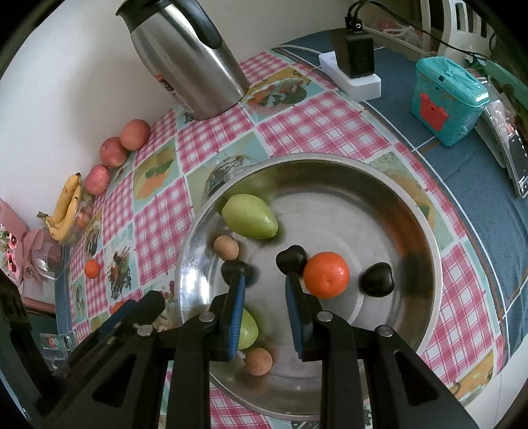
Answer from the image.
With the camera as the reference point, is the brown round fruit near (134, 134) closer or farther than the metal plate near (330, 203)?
farther

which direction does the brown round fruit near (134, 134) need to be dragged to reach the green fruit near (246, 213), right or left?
right

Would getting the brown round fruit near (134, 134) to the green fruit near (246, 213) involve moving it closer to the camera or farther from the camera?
closer

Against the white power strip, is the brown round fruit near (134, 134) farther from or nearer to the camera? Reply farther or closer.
farther

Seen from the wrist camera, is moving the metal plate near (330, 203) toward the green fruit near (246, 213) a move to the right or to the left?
left

